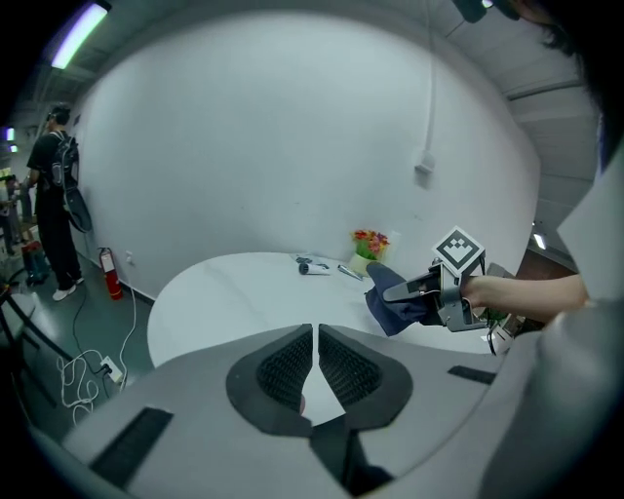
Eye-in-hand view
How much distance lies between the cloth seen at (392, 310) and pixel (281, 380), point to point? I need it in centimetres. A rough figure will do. 25
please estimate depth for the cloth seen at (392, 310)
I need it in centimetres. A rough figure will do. 25
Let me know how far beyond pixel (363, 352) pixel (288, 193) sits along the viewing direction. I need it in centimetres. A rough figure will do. 54
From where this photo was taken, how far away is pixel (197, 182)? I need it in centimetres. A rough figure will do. 56
